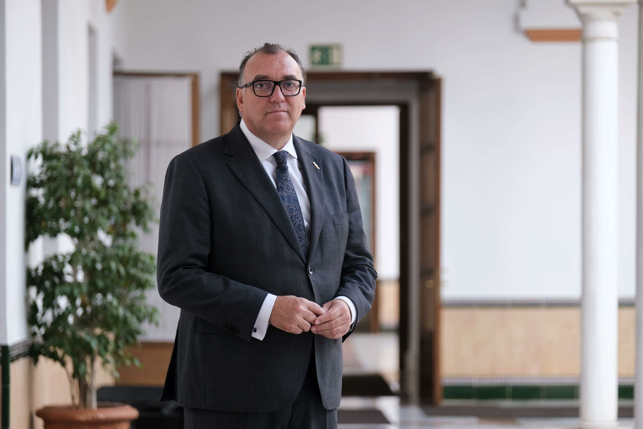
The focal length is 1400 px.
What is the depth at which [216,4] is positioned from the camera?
1170 centimetres

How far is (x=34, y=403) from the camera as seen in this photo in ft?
22.7

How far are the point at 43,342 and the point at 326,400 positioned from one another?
3571 millimetres

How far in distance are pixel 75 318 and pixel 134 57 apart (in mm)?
4885

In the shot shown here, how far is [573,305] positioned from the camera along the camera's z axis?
11913 millimetres

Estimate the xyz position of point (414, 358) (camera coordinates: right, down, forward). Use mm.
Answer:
(955, 1488, 14456)

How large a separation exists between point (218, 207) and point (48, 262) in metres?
3.53

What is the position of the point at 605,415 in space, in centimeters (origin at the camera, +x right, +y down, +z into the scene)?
(171, 121, 846)

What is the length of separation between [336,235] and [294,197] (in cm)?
16

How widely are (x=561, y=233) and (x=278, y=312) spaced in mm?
8846

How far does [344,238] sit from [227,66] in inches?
317

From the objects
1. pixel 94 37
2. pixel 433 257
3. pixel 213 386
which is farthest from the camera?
pixel 433 257

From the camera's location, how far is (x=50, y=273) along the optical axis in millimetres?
6743

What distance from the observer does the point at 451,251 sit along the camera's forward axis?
1197 centimetres

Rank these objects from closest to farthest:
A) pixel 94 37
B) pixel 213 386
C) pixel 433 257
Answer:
pixel 213 386
pixel 94 37
pixel 433 257

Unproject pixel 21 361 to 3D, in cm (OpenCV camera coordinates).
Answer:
(-138, 68, 646)

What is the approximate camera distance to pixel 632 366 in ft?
39.3

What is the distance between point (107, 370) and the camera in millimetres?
7494

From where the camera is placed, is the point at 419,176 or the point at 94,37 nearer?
the point at 94,37

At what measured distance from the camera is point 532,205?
39.2 feet

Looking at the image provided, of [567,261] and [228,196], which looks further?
[567,261]

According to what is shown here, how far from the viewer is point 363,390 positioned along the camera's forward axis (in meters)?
13.0
